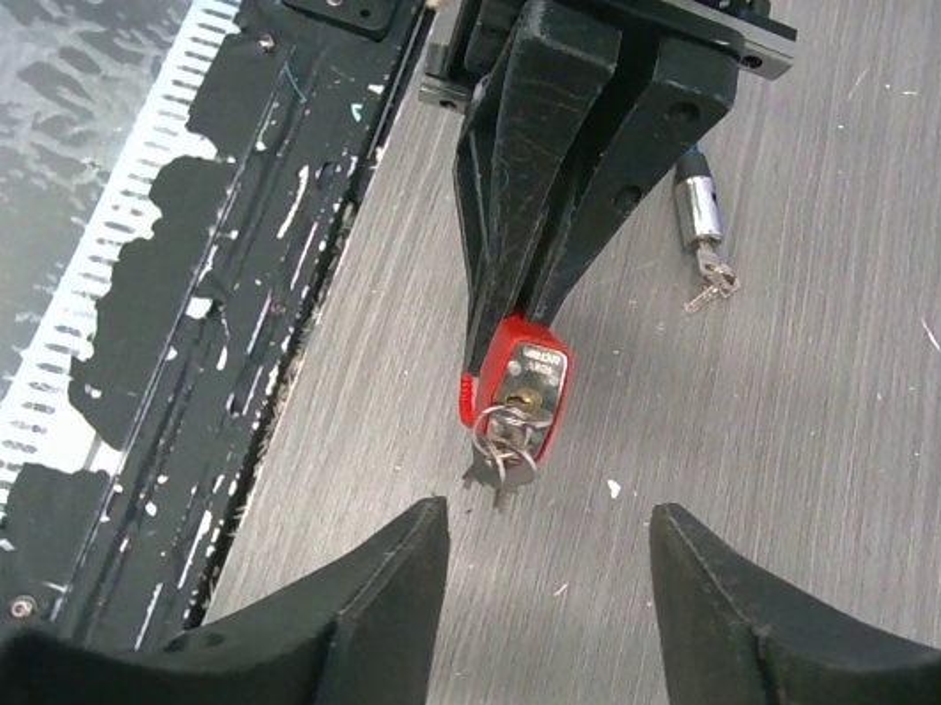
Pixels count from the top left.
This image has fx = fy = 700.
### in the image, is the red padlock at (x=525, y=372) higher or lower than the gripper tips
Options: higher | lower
higher

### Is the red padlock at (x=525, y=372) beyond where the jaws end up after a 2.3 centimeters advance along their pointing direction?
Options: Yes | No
Yes

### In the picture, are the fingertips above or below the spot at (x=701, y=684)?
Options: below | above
above

